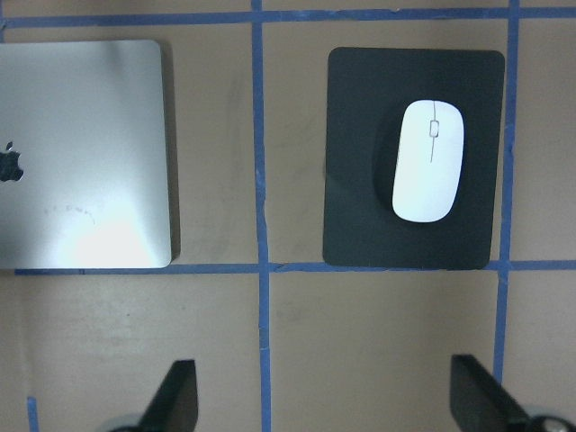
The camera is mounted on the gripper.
Input: Tell me the distance from the viewpoint to point (74, 358). Measure in cm. Tell me briefly.
Output: 43.1 cm from the camera.
Input: Tell me the distance from the viewpoint to point (4, 417). Measure in cm. Tell me briefly.
Output: 44.1 cm from the camera.
Input: Tell me the distance from the viewpoint to point (474, 346). Measure in cm. Tell me briefly.
Output: 42.6 cm from the camera.
Input: Tell me the distance from the viewpoint to point (47, 333). Measure in cm. Tell me briefly.
Output: 42.8 cm from the camera.
Input: Tell me the distance from the viewpoint to point (552, 164). Measure in cm. Tell me briefly.
Output: 40.0 cm from the camera.
Input: Tell me the distance from the viewpoint to point (228, 366). Measure in cm. Tell me briefly.
Output: 43.1 cm from the camera.
